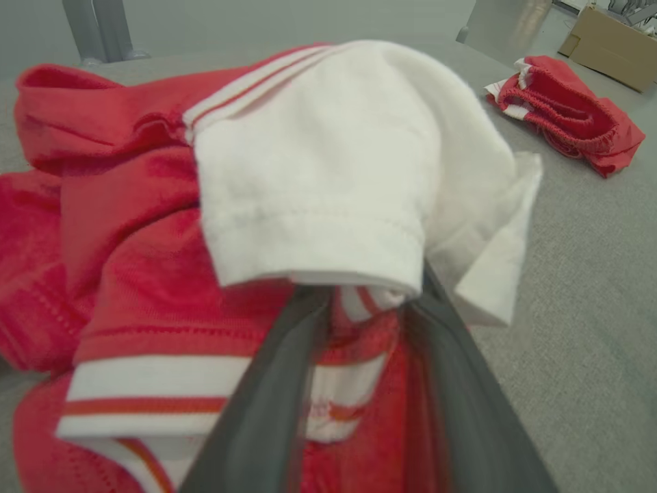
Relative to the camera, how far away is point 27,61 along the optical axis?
1.450 feet

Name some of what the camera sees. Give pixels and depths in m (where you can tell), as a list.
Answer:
- shorts (569,109): 0.299 m
- garment (124,274)
- white sleeve (329,170)

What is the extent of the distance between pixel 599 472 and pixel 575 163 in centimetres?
29.0

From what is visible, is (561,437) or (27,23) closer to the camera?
(561,437)

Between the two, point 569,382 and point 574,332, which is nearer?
point 569,382

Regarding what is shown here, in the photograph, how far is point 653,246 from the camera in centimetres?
27.2

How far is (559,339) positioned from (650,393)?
0.072 m

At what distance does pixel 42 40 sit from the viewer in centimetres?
43.7

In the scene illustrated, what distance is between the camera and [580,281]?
21.3 cm

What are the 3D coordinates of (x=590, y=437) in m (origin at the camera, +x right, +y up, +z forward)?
(0.128, -0.095, 0.152)

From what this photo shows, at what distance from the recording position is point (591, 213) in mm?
271

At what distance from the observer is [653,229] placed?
11.40 inches

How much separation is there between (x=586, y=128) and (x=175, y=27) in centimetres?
59.2

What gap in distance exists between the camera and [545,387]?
0.159 meters

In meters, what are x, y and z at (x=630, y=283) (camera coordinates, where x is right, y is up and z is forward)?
(0.229, -0.029, 0.230)

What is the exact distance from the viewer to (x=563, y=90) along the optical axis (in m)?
0.298

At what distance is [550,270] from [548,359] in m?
0.068

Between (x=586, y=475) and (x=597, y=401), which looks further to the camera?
(x=597, y=401)
